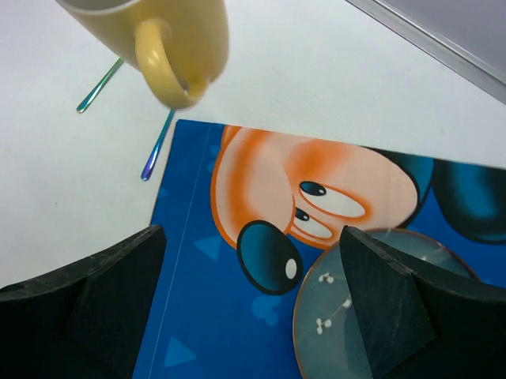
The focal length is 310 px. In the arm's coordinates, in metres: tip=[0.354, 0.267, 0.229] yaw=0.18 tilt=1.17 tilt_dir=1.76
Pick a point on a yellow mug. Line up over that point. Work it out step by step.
Yellow mug: at (175, 39)
Going straight down, the gripper lands at: (256, 265)
Gap right in the image: about -0.038 m
Gap up in the image: about 0.094 m
Image right, in the arm's axes = (cos(yaw), sin(yaw)) = (cos(0.18), sin(0.18)) = (0.984, 0.179)
Image up, in the arm's axes = (-sin(yaw), cos(yaw)) = (-0.179, 0.984)
Move = gap right * image right + gap up * image up = -0.038 * (0.984, 0.179) + 0.094 * (-0.179, 0.984) = (-0.054, 0.086) m
Goal = tip + move = (0.354, 0.267) + (-0.054, 0.086) = (0.300, 0.353) m
Distance to move = sqrt((-0.054)^2 + 0.086^2) = 0.102 m
Lined up before moving (within 0.02 m)? 0.102 >= 0.02, so no
